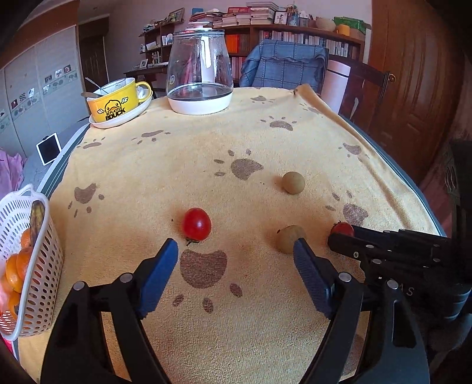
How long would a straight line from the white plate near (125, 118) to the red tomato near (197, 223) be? ~33.1 centimeters
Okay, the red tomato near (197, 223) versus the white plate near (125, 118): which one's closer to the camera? the red tomato
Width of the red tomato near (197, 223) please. ~2.6 centimeters
